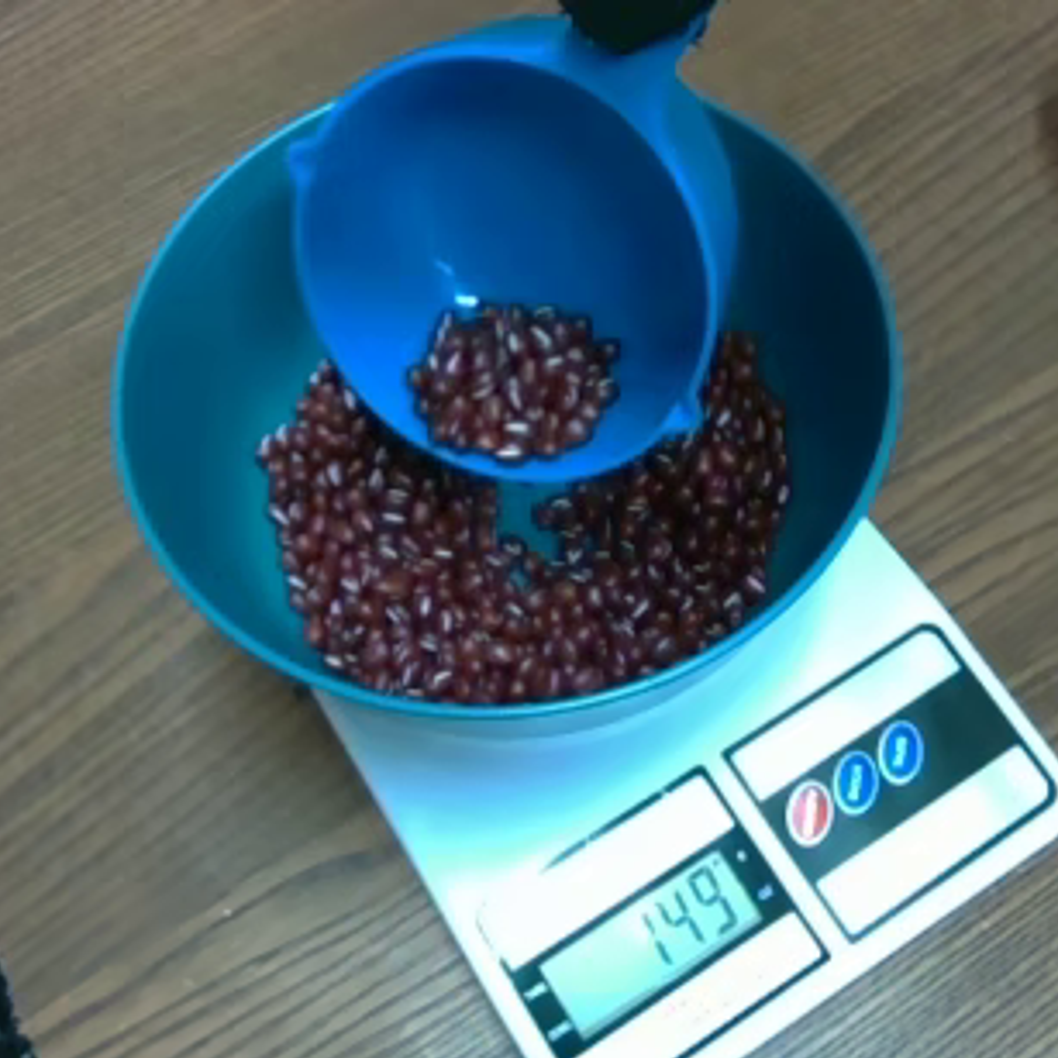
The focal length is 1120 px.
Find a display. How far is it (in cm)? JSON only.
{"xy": [690, 914], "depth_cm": 27.2}
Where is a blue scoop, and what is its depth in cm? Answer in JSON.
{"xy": [515, 177], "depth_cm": 20.4}
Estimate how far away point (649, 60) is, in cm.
18.3
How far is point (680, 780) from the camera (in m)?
0.28
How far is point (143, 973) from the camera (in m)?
0.29
